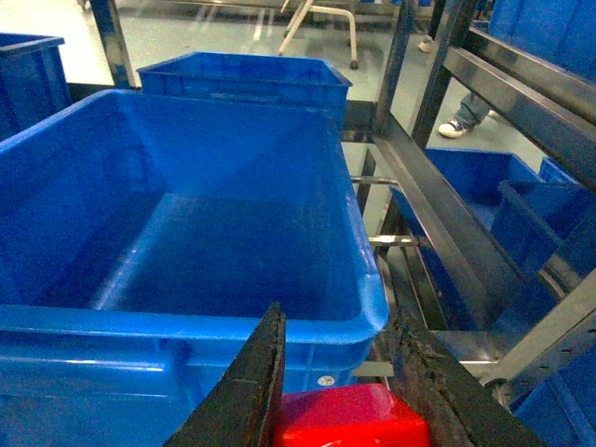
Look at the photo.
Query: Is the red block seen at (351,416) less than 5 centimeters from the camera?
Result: nope
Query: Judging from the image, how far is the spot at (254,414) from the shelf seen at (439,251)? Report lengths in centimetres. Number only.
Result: 55
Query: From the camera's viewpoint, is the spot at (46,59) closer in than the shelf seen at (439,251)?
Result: nope
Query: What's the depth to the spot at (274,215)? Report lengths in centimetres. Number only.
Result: 60
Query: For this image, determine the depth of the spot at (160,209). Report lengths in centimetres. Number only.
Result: 58
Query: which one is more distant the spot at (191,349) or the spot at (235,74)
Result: spot at (235,74)
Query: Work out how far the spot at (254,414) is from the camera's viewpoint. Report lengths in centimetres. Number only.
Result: 7
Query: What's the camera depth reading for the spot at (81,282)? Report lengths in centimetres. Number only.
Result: 44
